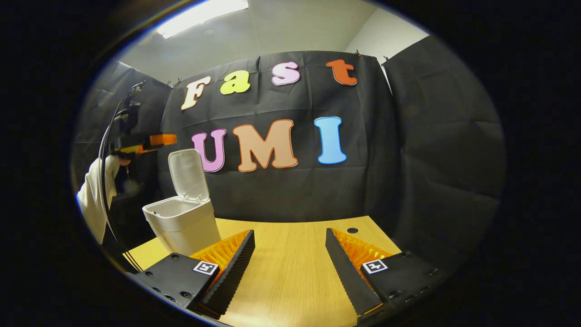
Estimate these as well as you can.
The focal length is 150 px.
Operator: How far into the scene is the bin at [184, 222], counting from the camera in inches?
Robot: About 12.0 inches.
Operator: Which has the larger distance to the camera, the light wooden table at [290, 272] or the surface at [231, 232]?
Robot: The surface at [231, 232].
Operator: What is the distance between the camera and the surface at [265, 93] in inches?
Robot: About 32.1 inches.
